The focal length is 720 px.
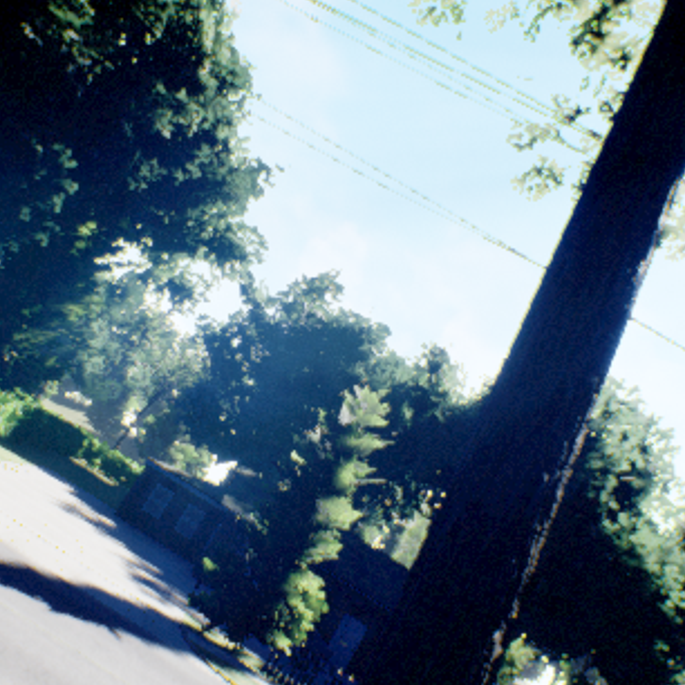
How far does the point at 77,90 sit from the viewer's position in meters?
39.2

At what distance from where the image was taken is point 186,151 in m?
50.0

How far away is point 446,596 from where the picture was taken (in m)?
3.61

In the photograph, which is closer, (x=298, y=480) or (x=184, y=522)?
(x=298, y=480)

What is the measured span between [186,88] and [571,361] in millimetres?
44602

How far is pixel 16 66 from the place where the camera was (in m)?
35.0

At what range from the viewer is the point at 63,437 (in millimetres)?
50893

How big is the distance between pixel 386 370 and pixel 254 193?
59.8 ft

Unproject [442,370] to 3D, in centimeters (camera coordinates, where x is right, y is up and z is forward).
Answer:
(664, -191, 5001)

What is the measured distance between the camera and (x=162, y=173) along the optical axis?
46710 mm

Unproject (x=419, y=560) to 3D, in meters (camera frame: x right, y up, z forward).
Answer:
(0.40, -1.16, 3.88)

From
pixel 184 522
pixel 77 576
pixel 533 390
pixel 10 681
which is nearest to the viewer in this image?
pixel 533 390

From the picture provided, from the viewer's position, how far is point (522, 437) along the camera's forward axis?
3.86 metres

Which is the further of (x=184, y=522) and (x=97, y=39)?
(x=184, y=522)

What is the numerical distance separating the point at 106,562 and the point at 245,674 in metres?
6.50

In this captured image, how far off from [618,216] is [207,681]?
15.6m

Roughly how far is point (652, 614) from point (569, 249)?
3689cm

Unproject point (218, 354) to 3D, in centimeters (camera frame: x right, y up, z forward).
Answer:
(-1098, -106, 6152)

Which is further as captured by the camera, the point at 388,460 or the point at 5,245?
the point at 388,460

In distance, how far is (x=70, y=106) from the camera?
40.4 m

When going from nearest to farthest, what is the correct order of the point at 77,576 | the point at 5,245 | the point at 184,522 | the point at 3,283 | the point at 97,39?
the point at 77,576, the point at 97,39, the point at 5,245, the point at 3,283, the point at 184,522

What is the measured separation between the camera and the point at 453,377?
49.2 m

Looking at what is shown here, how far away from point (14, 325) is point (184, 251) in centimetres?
1314
